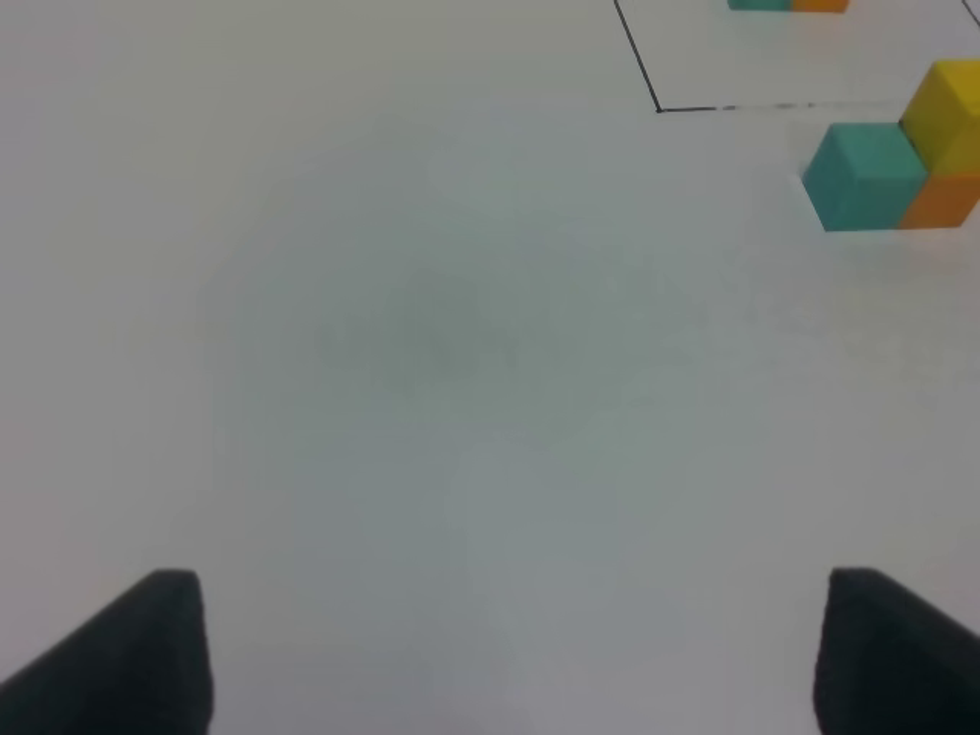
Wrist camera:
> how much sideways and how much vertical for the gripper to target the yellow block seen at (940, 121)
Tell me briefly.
Approximately 21.7 centimetres to the right and 0.9 centimetres up.
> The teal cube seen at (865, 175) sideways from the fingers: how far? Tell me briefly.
Should be 18.3 centimetres to the right.
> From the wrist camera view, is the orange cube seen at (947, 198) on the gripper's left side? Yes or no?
No.
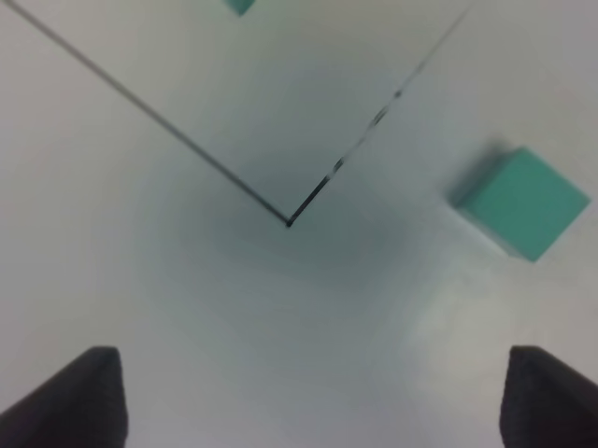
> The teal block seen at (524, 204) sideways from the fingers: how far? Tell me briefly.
Should be 10.2 centimetres to the right.
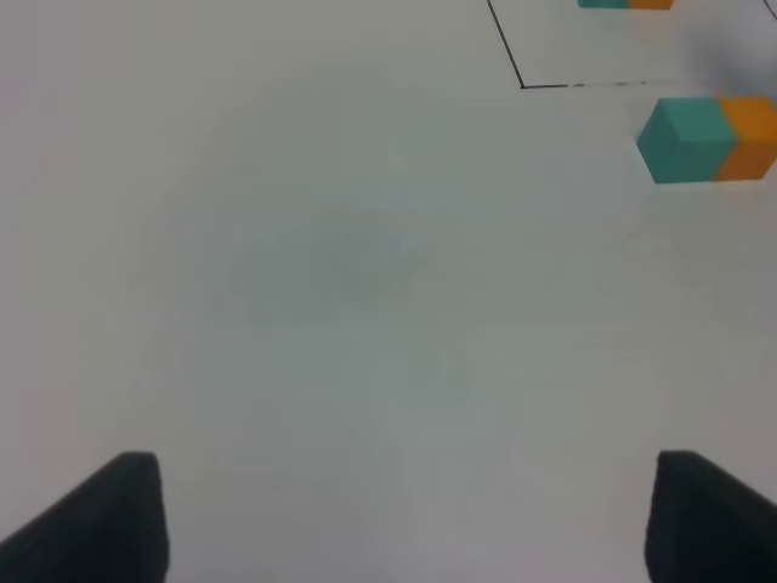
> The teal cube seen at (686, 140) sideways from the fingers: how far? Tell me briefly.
Should be 18.2 centimetres to the right.
